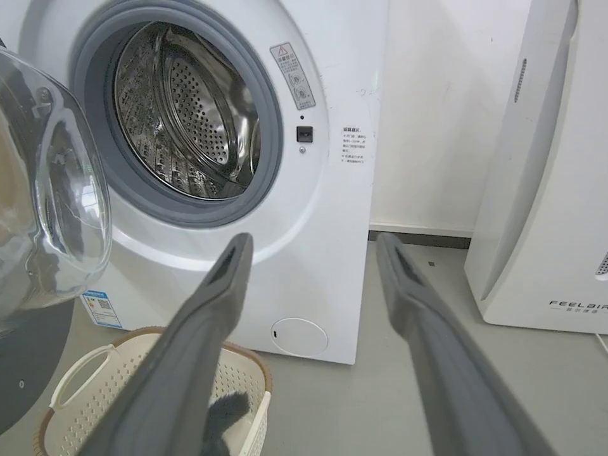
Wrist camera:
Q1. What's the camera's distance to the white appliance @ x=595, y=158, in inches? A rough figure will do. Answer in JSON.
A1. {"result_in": 19}

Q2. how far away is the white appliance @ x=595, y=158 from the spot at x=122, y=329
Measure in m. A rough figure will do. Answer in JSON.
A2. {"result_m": 0.98}

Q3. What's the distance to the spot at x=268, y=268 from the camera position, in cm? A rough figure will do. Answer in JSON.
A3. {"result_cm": 53}

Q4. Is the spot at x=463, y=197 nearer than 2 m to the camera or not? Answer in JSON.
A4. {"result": true}

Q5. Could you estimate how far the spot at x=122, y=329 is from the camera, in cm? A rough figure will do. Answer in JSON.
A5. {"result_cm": 72}

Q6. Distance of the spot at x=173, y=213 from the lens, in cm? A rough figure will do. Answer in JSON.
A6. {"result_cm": 54}

